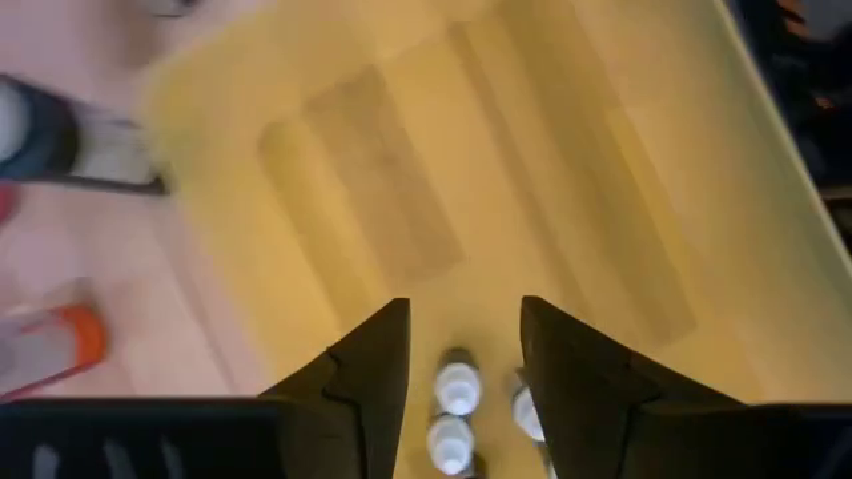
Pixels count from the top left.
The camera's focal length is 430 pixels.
Query: How far does the hand have to reach forward to get level with the white cap at (457, 381)?
(A) 0.042 metres (B) 0.028 metres
Result: A
Query: Give the up/down error between the gripper's forward axis and the white cap at (457, 381), measured in the wrist camera view.
(A) 0.052 metres down (B) 0.052 metres up
Result: A
